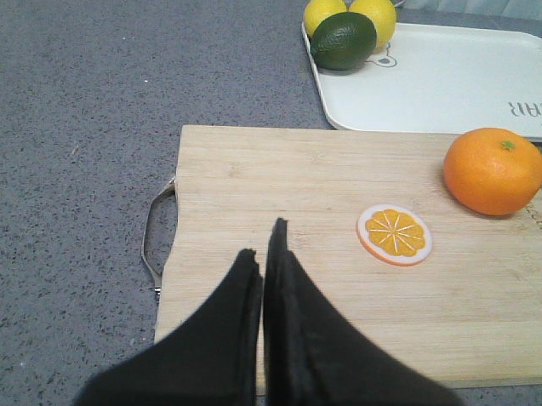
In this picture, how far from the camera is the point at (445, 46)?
61 centimetres
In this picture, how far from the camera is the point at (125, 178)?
36 centimetres
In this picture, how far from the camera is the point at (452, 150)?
35 centimetres
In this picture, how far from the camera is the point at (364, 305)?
28 centimetres
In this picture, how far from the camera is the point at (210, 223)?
32 centimetres
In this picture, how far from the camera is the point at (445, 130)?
46 centimetres
